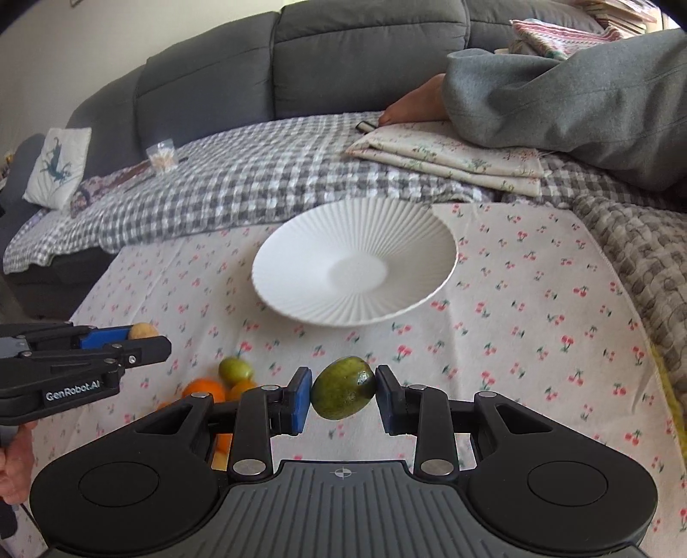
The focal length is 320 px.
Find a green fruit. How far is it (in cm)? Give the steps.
Location: (343, 387)
Edge pixels: (327, 366), (357, 411)
Apparent size = √((357 - 327)² + (411 - 366)²) = 54 px
Actual size ≈ 2.4 cm
Depth = focal length × actual size / apparent size = 320 × 2.4 / 54 = 14.2 cm
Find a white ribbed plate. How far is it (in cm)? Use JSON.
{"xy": [300, 241], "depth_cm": 38.8}
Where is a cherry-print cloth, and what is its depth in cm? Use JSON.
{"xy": [536, 326], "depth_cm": 26.4}
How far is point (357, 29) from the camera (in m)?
0.688
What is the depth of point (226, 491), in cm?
5.1
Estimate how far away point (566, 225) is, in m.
0.335
